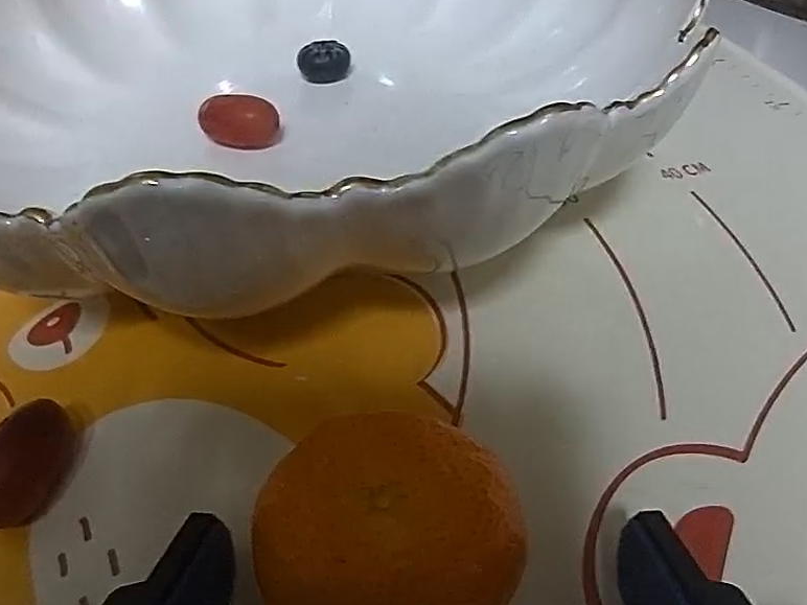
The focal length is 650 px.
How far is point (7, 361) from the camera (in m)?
0.154
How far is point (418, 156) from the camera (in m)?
0.209
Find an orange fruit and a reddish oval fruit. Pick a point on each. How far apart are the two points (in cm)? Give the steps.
Orange fruit: pixel (389, 527), depth ≈ 9.3 cm
Reddish oval fruit: pixel (17, 470), depth ≈ 11.6 cm
Offset across the image ≈ 8.2 cm
Depth offset = 11.6 - 9.3 = 2.3 cm
Total distance = √(offset across the image² + depth offset²) = √(8.2² + 2.3²) = 8.5 cm
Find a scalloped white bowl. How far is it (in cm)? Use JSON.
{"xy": [522, 61], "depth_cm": 24.1}
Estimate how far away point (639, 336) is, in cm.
16.5
